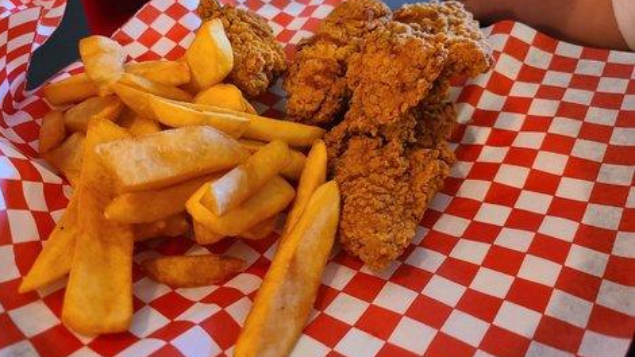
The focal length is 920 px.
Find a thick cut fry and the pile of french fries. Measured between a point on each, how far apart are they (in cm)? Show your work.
Thick cut fry: at (97, 249), depth ≈ 35.8 cm
Pile of french fries: at (180, 189), depth ≈ 37.2 cm
Offset in the image plane ≈ 3.8 cm
Depth offset = 37.2 - 35.8 = 1.4 cm
Total distance = √(offset in the image plane² + depth offset²) = √(3.8² + 1.4²) = 4.0 cm
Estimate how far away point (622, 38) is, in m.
0.466
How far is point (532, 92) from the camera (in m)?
0.456
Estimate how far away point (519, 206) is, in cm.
40.2
